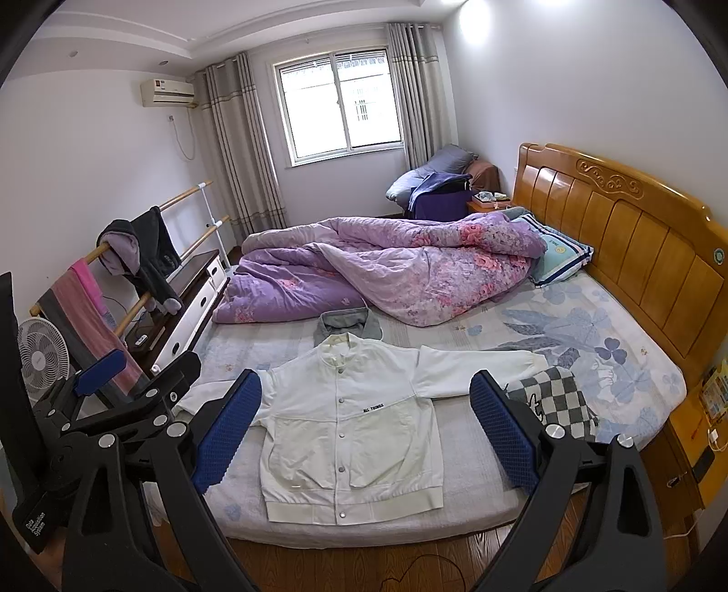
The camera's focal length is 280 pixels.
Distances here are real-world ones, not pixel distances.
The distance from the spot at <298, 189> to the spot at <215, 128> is 135 centimeters.
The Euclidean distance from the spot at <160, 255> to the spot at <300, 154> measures 217 centimeters.
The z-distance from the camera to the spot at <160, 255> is 167 centimeters.
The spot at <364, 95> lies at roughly 272 centimeters from the camera.
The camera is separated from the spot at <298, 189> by 319 centimeters.
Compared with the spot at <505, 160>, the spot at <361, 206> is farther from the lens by 129 centimeters.
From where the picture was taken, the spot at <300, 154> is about 311 centimeters away.
